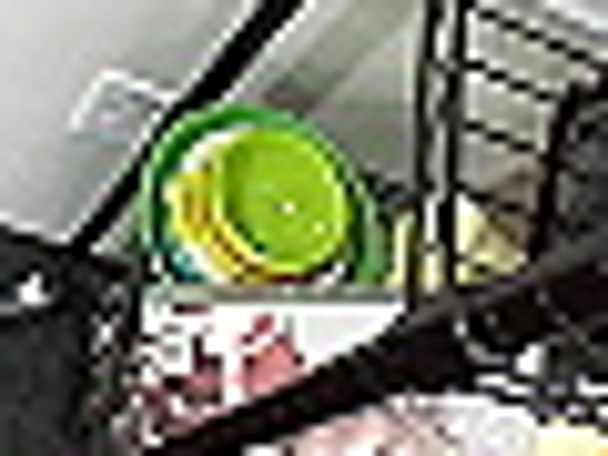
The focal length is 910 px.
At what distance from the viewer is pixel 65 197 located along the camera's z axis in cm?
104.3

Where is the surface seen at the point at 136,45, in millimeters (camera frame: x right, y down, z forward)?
(-145, -158, 784)

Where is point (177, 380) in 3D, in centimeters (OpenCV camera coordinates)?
(-8.2, 9.8, 58.7)

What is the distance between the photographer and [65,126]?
0.911 meters

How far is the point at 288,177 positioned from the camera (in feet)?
2.220

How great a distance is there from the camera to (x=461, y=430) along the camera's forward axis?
1.967ft

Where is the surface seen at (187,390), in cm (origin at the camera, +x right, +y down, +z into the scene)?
(-7.5, 10.5, 58.6)

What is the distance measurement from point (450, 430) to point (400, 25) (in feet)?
1.043

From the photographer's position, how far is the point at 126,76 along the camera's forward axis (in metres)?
0.818

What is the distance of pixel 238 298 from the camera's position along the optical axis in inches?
22.90

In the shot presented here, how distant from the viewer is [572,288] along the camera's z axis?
0.267 meters

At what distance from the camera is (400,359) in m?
0.338

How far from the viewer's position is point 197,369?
58.5 cm
